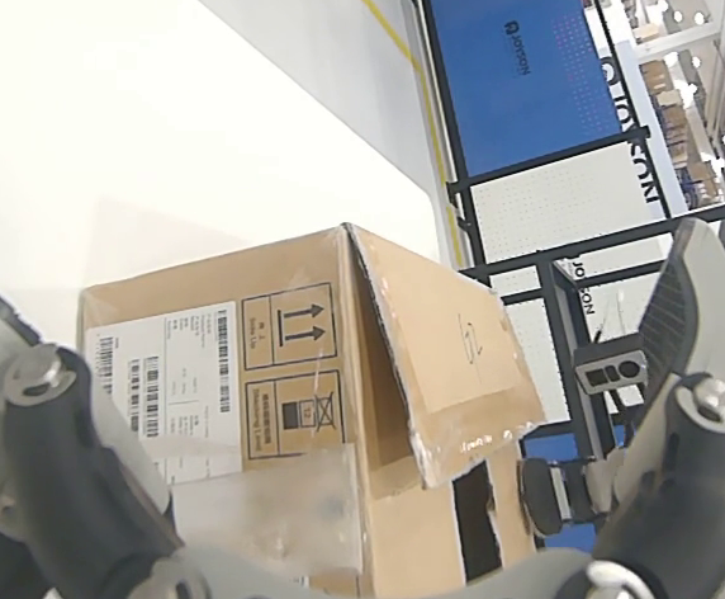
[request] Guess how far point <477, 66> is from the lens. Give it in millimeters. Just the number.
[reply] 3587
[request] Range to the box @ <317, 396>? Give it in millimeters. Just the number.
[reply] 260
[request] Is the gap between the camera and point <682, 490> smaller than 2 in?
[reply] No
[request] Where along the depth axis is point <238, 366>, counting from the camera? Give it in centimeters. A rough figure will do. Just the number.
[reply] 28
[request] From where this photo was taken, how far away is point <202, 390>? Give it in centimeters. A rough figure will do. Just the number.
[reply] 29
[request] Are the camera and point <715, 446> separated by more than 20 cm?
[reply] No
